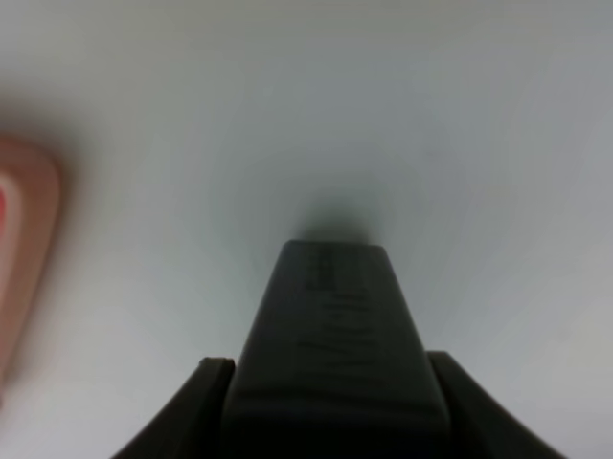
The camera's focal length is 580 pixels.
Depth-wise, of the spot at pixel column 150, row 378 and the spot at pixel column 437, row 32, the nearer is the spot at pixel column 437, row 32.
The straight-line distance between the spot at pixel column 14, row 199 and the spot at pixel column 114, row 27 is 2.2in.
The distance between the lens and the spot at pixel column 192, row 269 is 7.4in.
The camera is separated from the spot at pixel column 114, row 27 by 6.5in.
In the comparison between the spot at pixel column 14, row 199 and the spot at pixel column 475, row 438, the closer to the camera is the spot at pixel column 475, row 438.
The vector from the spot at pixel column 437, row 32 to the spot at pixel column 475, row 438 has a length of 4.6in.
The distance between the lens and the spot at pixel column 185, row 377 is 7.8in.
